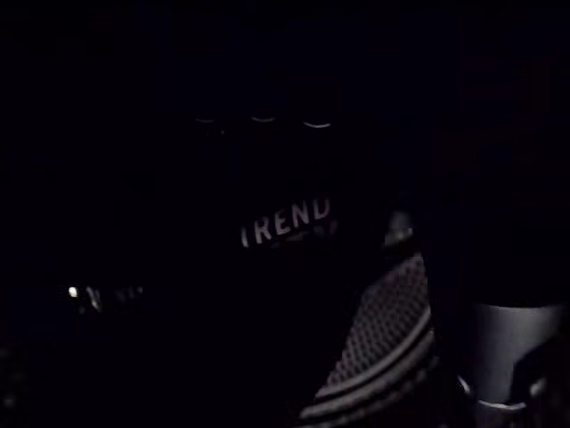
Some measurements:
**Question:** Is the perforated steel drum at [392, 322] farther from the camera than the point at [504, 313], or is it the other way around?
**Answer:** the perforated steel drum at [392, 322]

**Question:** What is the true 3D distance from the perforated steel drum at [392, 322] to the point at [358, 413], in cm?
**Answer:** 15.6 cm

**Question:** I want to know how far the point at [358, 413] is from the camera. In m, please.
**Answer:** 0.441 m

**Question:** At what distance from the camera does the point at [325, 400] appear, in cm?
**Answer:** 45.9 cm

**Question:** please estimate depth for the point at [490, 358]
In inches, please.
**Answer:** 3.2 in

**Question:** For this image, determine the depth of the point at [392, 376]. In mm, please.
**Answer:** 435 mm

